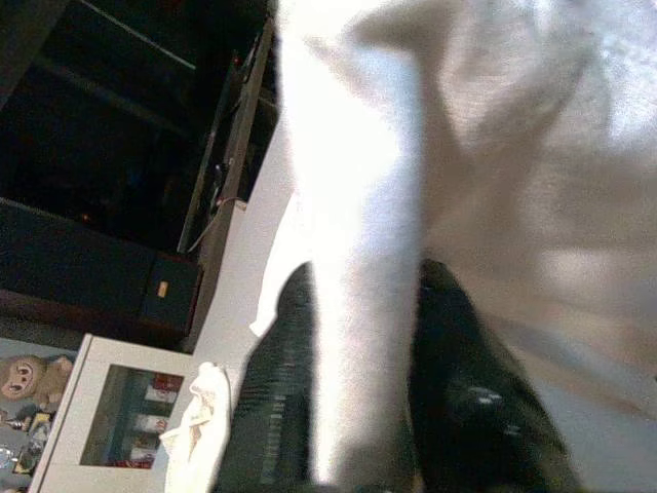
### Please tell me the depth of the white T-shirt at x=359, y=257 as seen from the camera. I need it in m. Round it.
0.06 m.

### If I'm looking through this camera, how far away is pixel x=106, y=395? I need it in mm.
1117 mm.

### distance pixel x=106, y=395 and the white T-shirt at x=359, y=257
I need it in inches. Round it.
51 in.

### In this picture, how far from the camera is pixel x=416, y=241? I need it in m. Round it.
0.06 m.

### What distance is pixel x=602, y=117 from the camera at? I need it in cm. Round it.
7 cm.

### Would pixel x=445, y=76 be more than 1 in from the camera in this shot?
Yep.

